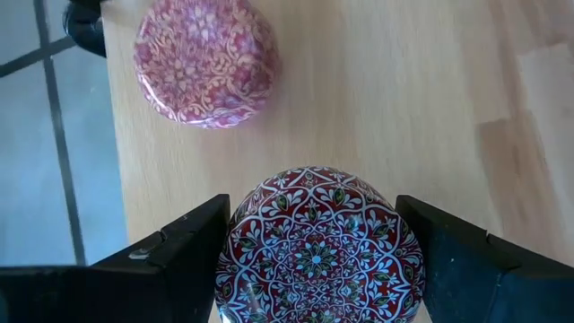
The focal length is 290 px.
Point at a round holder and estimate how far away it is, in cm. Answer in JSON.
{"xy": [319, 247], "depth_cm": 8.5}
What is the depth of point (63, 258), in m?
1.473
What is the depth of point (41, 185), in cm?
153.1
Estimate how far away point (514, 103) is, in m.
0.244
